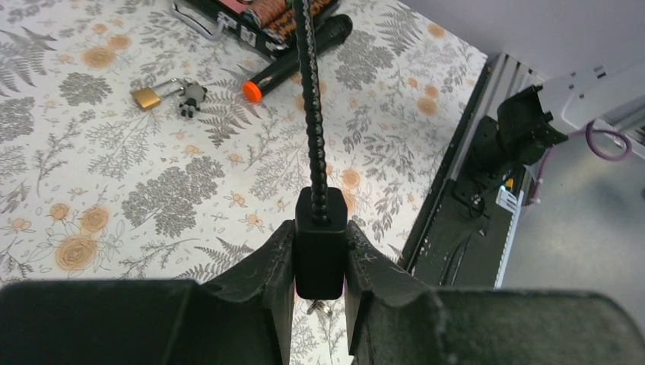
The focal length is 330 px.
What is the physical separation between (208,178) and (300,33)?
371 mm

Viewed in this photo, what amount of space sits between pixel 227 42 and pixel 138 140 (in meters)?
0.23

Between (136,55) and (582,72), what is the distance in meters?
0.60

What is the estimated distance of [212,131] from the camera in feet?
1.53

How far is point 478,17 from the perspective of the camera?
0.68 meters

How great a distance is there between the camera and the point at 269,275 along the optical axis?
0.09 metres

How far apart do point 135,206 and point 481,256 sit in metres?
0.48

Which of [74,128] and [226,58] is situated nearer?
[74,128]

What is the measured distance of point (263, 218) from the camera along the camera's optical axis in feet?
1.42

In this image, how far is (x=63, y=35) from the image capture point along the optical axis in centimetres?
47.4

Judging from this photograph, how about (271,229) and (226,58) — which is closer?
(271,229)

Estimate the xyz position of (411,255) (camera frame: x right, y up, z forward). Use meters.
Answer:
(0.124, -0.098, 0.462)

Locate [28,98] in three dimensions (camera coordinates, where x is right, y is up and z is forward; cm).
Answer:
(-38.6, 11.4, 42.3)

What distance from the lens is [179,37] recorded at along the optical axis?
0.52 m

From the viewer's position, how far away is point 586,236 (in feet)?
1.81

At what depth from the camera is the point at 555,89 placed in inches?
16.04

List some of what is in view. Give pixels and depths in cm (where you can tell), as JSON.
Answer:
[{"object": "floral table", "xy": [90, 182], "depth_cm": 39.8}, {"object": "key", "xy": [191, 96], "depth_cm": 46.9}, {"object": "black cable", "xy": [307, 91]}]

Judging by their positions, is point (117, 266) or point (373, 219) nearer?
point (117, 266)
